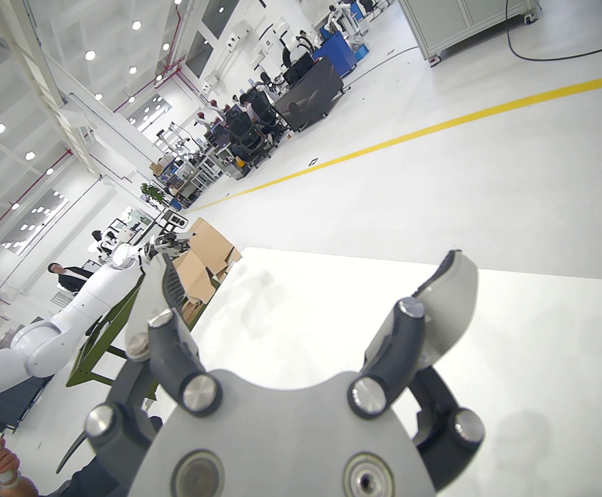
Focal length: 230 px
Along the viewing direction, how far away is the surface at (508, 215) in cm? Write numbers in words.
Ninety centimetres.
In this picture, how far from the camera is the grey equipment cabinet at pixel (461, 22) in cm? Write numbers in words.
One hundred seventy-five centimetres.
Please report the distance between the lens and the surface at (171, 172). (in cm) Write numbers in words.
Five hundred sixty-nine centimetres.
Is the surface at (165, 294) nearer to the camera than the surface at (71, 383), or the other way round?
The surface at (165, 294).
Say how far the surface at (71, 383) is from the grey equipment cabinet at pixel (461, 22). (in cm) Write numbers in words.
Three hundred fifty-four centimetres.
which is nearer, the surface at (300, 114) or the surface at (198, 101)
The surface at (300, 114).
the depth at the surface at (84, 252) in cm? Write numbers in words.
Five hundred sixty-four centimetres.
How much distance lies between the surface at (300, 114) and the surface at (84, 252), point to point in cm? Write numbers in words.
Six hundred fifty-three centimetres.
